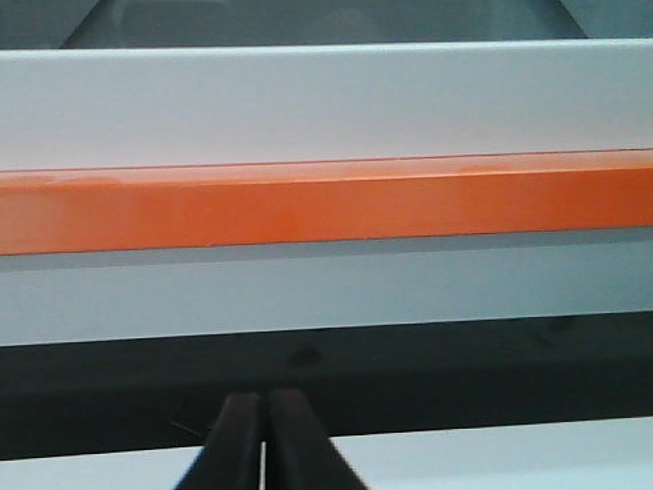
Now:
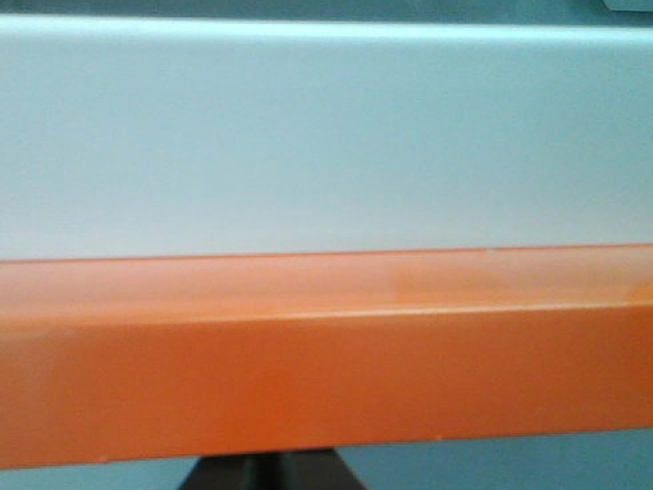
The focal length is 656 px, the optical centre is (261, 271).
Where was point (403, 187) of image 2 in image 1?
[360, 99]
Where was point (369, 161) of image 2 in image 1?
[342, 85]
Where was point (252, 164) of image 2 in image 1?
[283, 87]
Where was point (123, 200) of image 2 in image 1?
[219, 108]
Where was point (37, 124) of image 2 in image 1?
[180, 68]
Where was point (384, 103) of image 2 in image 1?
[348, 54]
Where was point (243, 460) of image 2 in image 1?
on the gripper
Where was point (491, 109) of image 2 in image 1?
[402, 57]
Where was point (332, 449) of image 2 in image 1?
on the gripper
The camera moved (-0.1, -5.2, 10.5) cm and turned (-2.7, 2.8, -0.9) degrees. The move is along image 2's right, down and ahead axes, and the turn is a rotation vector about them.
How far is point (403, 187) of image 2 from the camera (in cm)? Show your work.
Match in image 1: (360, 99)
Lens distortion: small
Corrected for the turn = (360, 99) rotated by (2.7, -2.8, 0.9) degrees = (331, 68)
Parallax in y = 68 - 187 = -119 px
Pixels from centre = 68 - 271 = -203 px
Depth = (focal length · move down - pixels from centre · move ahead) / parallax = (656 · (-5.2) - (-203) · 10.5) / (-119) = (-3411.2 - (-2131.5)) / (-119) = -1279.7 / (-119) = 10.8 cm
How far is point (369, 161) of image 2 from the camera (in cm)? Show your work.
Match in image 1: (342, 85)
Lens distortion: small
Corrected for the turn = (342, 85) rotated by (2.7, -2.8, 0.9) degrees = (314, 53)
Parallax in y = 53 - 161 = -108 px
Pixels from centre = 53 - 271 = -218 px
Depth = (focal length · move down - pixels from centre · move ahead) / parallax = (656 · (-5.2) - (-218) · 10.5) / (-108) = (-3411.2 - (-2289)) / (-108) = -1122.2 / (-108) = 10.4 cm
